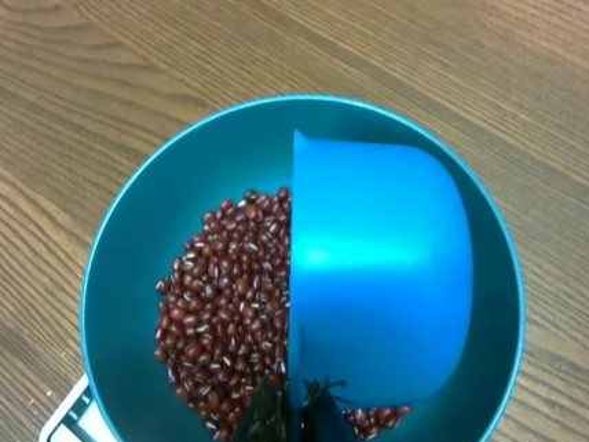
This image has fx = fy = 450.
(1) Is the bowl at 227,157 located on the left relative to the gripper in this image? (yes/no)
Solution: Yes.
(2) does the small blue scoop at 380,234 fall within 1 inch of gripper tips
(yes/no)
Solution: No.
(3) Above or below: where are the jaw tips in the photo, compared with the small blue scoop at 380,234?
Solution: The jaw tips appear below the small blue scoop at 380,234 in the photo.
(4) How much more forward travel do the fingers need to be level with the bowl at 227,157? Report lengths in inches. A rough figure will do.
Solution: About 5 inches.
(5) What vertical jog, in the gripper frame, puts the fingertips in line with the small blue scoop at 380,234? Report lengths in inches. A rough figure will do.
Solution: Up 1 inch.
